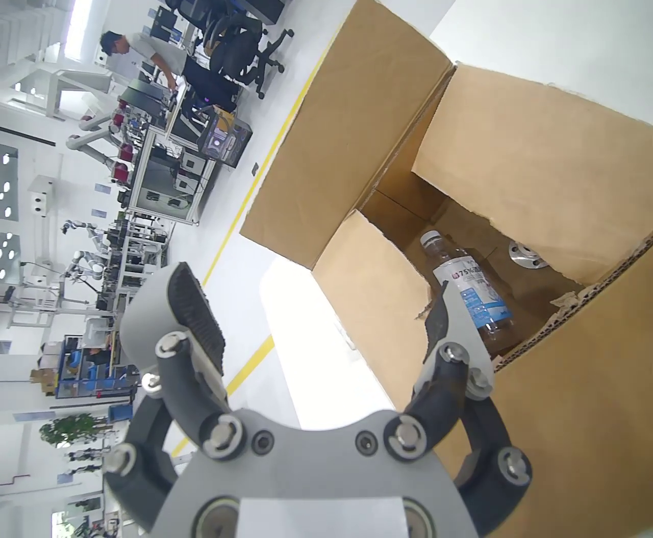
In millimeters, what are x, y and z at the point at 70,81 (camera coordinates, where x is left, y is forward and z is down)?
(4429, 3808, -3384)

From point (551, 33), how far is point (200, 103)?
3507mm

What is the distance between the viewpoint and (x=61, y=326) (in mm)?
4079

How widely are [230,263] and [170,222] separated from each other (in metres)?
2.985

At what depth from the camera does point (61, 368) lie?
3967 millimetres

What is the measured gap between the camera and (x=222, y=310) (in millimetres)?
2451

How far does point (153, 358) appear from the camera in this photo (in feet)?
0.275

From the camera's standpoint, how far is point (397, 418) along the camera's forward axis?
6.1 centimetres

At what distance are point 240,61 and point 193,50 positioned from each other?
1.308m

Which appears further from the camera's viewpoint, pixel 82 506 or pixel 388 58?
pixel 82 506

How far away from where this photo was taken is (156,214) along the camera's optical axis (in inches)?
123.33

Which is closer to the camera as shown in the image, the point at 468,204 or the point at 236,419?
the point at 236,419

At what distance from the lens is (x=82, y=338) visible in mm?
4156

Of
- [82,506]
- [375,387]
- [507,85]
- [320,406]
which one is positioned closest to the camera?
[507,85]

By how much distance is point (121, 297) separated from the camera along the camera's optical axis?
4018 mm

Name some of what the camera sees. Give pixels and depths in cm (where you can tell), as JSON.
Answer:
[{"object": "blue-and-white label", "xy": [470, 294], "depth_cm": 29.7}, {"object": "silver round metal flange", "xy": [524, 253]}]

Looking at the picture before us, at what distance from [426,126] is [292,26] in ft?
9.879

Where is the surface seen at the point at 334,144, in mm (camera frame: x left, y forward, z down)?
(-21, 291, -153)
